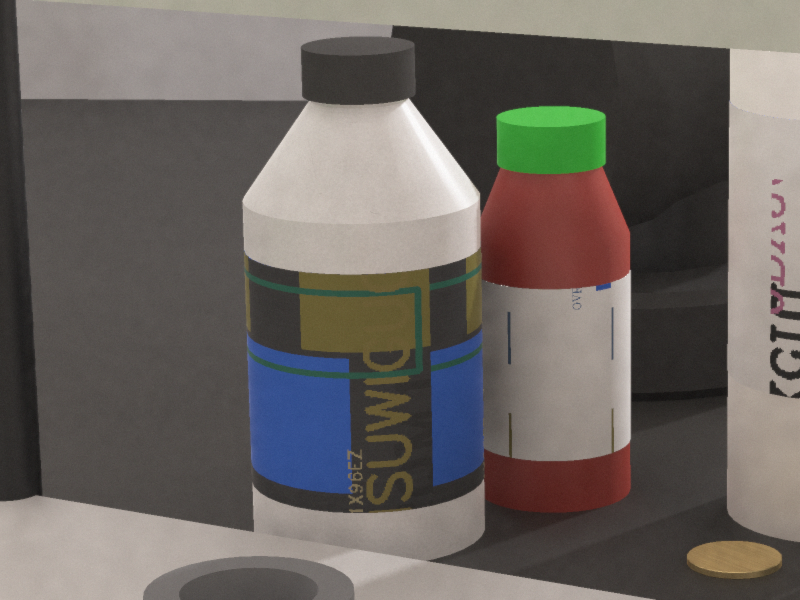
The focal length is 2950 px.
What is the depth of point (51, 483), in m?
0.854
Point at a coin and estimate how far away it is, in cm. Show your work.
Location: (734, 560)
Opposite edges: (687, 560), (781, 560)
Size in pixels = 781 - 687 = 94 px
Real size ~ 2.4 cm
Distance from the camera = focal length * real size / size in pixels = 2950 * 2.4 / 94 = 75.3 cm
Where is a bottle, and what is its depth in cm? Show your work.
Location: (555, 317)
Opposite edges: (553, 106), (559, 511)
Size in pixels = sqrt((559 - 553)**2 + (511 - 106)**2) = 405 px
Real size ~ 11.3 cm
Distance from the camera = focal length * real size / size in pixels = 2950 * 11.3 / 405 = 82.3 cm
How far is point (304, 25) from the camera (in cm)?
141.9
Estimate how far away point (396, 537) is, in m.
0.777
